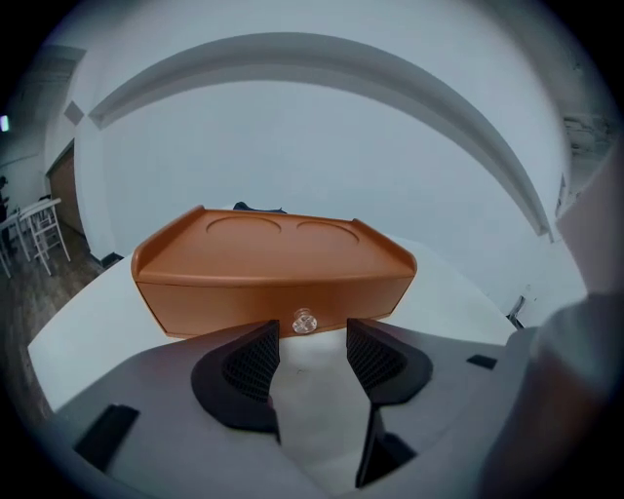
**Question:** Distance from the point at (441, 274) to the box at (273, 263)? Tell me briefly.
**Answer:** 0.483m

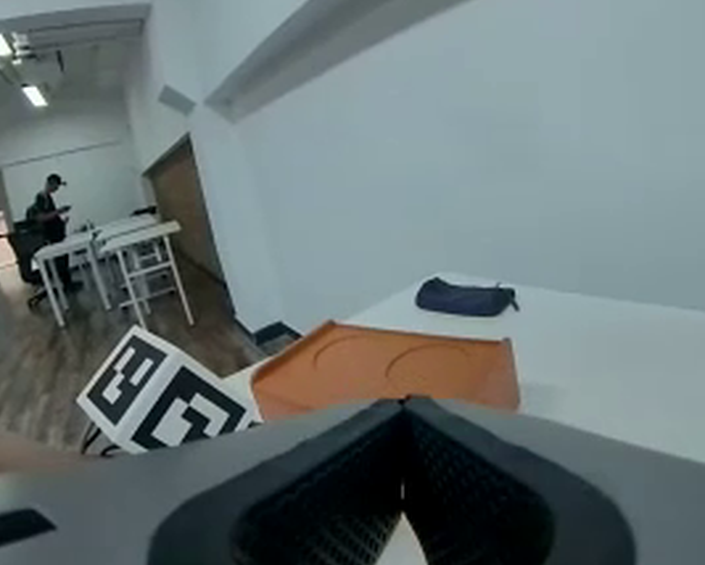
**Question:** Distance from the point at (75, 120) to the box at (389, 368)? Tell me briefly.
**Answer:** 6.668m

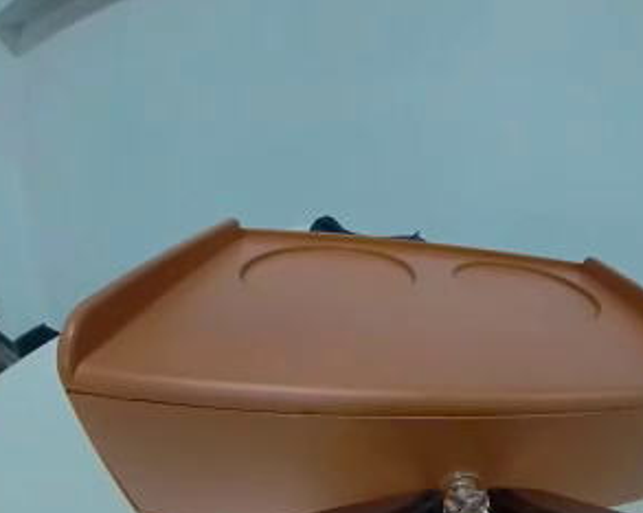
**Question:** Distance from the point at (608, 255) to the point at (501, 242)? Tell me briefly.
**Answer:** 0.237m

